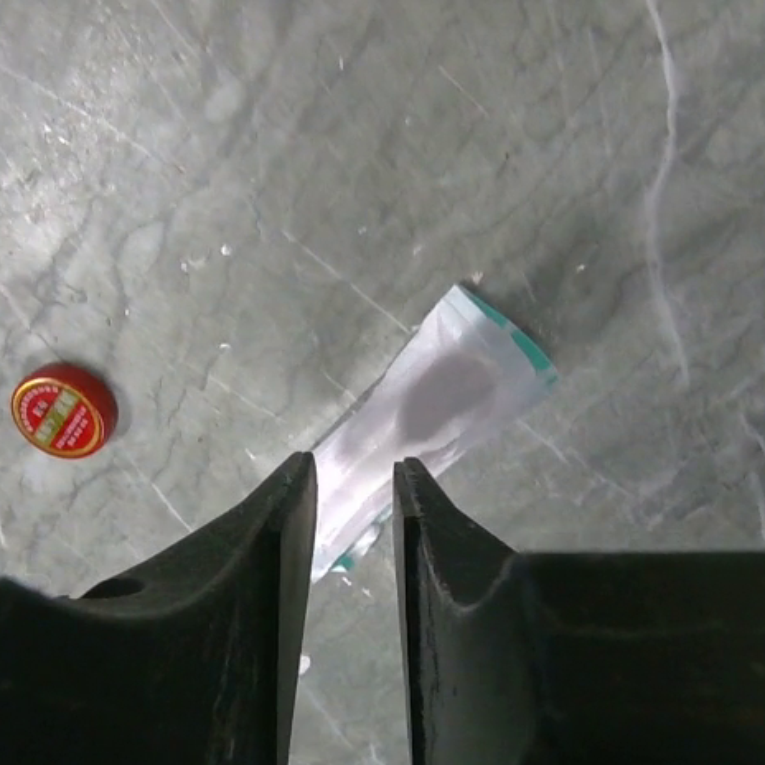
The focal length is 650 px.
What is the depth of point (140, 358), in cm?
16.3
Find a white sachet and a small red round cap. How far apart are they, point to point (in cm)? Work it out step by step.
White sachet: at (434, 404), depth ≈ 15.6 cm
Small red round cap: at (63, 411), depth ≈ 16.6 cm
Offset in the image plane ≈ 9.4 cm
Depth offset = 16.6 - 15.6 = 1.0 cm
Distance = sqrt(offset in the image plane^2 + depth offset^2) = sqrt(9.4^2 + 1.0^2) = 9.5 cm
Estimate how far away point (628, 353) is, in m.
0.15
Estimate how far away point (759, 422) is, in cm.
15.1
